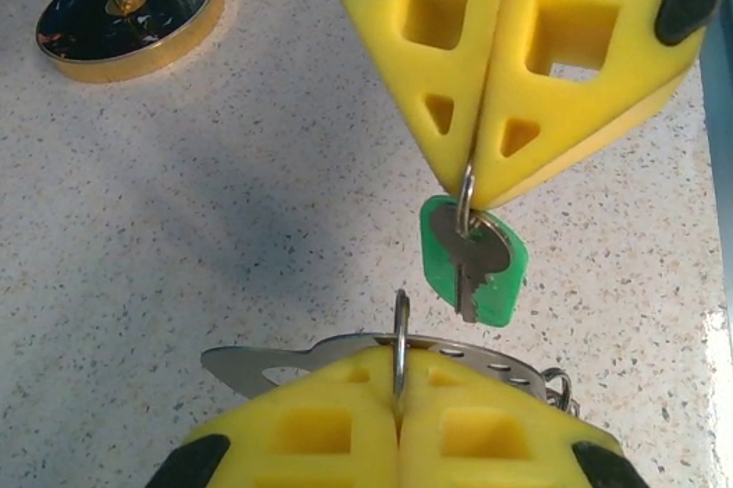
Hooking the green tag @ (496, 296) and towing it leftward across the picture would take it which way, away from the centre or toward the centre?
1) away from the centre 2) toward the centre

2

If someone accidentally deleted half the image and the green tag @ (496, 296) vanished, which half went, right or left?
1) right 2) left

1

